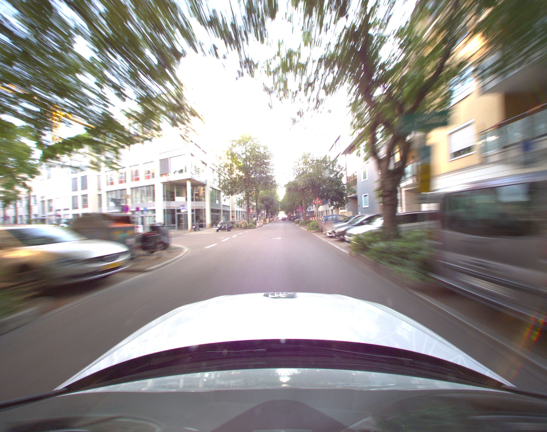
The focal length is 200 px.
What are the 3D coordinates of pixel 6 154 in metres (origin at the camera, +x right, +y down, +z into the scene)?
(-8.88, -1.93, 6.70)

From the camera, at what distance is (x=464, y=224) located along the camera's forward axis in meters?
2.91

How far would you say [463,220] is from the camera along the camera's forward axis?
2.94 m

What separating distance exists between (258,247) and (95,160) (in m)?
7.10

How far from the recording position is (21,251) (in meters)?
4.34

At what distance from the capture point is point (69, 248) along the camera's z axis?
182 inches

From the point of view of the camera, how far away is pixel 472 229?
2.78 metres

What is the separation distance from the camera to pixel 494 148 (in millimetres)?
7902

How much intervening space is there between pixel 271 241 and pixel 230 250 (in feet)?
11.2

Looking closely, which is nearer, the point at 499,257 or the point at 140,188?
the point at 499,257

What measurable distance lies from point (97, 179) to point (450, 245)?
46.7 metres

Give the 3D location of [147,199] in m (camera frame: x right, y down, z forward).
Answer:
(-19.87, -2.30, 31.33)

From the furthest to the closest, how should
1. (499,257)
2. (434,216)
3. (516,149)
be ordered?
1. (516,149)
2. (434,216)
3. (499,257)

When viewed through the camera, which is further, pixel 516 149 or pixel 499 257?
pixel 516 149

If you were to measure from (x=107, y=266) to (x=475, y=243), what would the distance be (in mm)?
7084

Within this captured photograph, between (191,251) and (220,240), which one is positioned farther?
(220,240)

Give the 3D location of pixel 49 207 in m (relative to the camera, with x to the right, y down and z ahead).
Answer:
(-45.36, -1.42, 40.67)

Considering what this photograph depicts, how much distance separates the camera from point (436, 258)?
355cm

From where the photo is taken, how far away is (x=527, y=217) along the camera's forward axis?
2177mm

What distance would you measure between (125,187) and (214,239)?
79.6 feet

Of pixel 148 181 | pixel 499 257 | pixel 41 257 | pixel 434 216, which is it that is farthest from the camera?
pixel 148 181

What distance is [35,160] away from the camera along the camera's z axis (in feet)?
20.9

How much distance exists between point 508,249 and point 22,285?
26.8ft
